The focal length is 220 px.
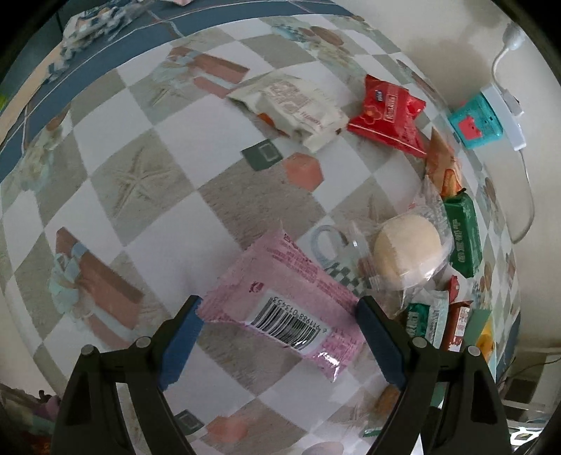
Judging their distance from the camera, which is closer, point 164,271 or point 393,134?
point 164,271

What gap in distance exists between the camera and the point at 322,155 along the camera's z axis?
15.5 centimetres

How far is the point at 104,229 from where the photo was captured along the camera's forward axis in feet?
0.356

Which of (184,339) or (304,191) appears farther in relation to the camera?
(304,191)

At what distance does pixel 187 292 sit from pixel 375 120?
19.7 centimetres

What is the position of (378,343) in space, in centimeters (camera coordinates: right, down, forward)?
(4.4, 4.6, 8.2)

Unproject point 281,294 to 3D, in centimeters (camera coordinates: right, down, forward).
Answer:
(0.1, 2.5, 9.7)

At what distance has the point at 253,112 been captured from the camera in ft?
0.475

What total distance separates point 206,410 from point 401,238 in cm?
18.1

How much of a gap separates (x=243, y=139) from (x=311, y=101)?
61 millimetres

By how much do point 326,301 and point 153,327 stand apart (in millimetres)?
106

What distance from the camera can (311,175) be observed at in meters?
0.151

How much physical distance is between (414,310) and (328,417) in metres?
0.114

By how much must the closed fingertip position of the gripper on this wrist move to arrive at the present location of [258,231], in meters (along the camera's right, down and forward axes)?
(-0.013, -0.040, 0.006)

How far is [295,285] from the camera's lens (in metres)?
0.101

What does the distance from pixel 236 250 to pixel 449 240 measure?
157 mm

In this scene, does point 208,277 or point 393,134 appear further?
point 393,134

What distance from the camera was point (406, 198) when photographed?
175mm

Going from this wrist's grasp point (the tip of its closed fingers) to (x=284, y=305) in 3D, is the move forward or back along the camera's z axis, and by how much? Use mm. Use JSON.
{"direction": "back", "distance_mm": 34}

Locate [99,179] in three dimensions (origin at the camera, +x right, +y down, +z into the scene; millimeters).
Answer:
(-129, -44, 110)

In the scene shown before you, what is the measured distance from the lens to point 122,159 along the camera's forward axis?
0.116 m

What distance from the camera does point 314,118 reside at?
135mm

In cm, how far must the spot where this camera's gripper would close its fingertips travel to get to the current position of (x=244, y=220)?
5.2

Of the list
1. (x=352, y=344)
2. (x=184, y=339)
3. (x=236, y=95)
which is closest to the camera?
(x=184, y=339)

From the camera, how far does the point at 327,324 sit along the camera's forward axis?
0.102 m

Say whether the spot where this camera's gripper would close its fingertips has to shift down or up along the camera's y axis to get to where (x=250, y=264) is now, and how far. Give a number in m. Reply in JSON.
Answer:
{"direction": "up", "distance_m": 0.023}

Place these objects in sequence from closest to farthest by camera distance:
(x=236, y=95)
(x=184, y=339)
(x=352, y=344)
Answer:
1. (x=184, y=339)
2. (x=352, y=344)
3. (x=236, y=95)
